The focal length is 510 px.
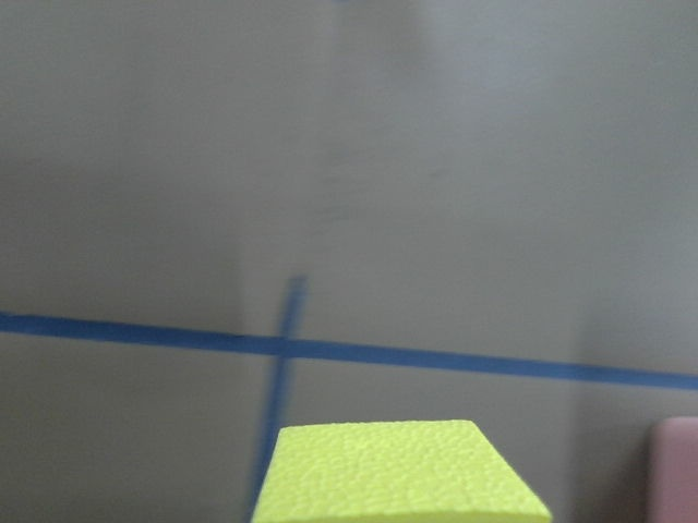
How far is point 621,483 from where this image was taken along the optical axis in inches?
12.07

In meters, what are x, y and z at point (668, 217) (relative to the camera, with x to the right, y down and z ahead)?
(0.211, -0.031, 0.335)

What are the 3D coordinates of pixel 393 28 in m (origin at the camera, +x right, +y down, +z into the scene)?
(0.026, -0.142, 0.306)

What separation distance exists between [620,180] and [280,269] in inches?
8.95

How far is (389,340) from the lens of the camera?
0.29 meters

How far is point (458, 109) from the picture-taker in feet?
1.02

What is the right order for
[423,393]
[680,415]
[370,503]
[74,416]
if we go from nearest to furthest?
[370,503] → [74,416] → [423,393] → [680,415]

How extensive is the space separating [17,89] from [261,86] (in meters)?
0.12

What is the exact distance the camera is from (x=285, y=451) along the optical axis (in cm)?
9.8

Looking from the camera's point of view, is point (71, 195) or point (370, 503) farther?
point (71, 195)

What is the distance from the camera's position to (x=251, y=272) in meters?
0.27

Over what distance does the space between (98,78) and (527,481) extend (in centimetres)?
32.6

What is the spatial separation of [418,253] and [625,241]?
14.1cm

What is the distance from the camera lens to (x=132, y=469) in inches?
9.92

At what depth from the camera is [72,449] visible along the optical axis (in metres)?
0.25

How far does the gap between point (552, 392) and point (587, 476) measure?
5.4 cm

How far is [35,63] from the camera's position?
0.859ft

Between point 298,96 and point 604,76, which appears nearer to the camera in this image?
point 298,96

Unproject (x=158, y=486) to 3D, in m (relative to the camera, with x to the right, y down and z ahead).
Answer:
(-0.096, 0.111, 0.254)

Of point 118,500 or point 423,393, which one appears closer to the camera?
point 118,500

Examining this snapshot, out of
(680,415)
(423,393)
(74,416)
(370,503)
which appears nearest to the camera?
(370,503)

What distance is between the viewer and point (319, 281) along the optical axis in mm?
281

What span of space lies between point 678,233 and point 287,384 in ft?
0.90
